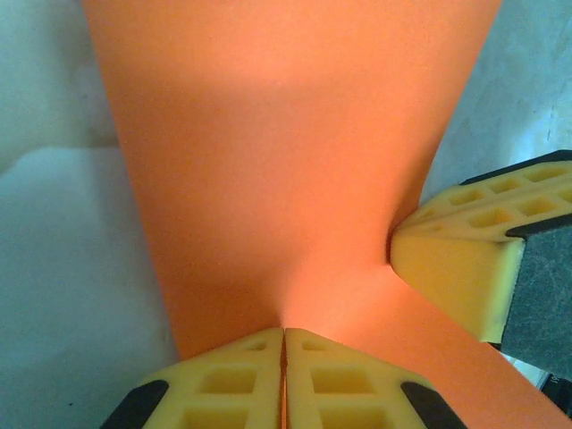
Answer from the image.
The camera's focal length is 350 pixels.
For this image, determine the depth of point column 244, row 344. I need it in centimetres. 8.1 cm.
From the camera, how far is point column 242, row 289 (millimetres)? 82 mm.
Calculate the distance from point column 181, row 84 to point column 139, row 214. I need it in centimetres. 2.5 cm.
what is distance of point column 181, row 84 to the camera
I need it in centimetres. 6.2 cm.
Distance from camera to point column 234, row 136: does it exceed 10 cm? No.
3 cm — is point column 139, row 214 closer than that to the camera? No.
